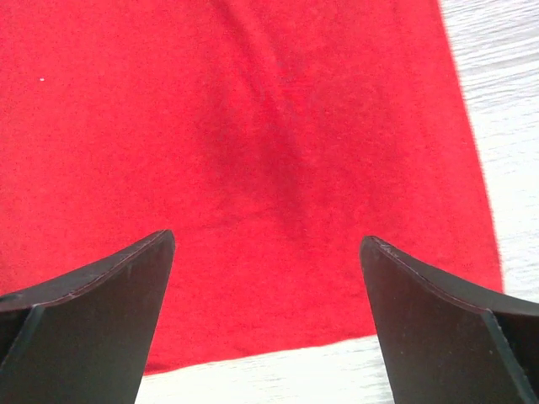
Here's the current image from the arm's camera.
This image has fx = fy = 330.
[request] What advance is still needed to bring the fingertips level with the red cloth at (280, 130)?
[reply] I'd say 0.125 m.
